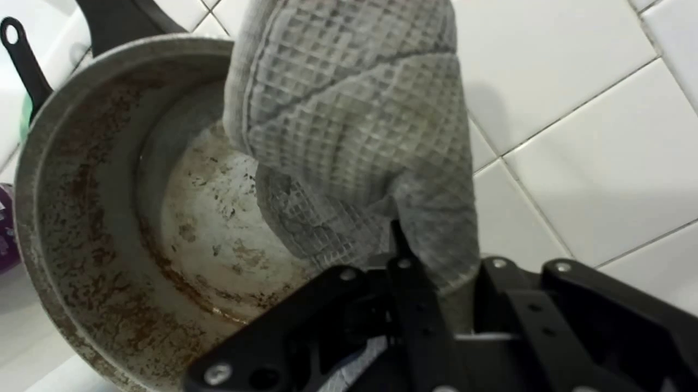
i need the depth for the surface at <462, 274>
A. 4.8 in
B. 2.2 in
A
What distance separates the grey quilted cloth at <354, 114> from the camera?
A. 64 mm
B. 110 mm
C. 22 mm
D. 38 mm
B
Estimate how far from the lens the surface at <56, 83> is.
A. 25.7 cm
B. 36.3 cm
B
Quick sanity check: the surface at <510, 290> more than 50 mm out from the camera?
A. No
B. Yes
B
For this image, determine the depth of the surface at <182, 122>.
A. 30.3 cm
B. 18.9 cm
B
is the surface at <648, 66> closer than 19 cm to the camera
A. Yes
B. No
B
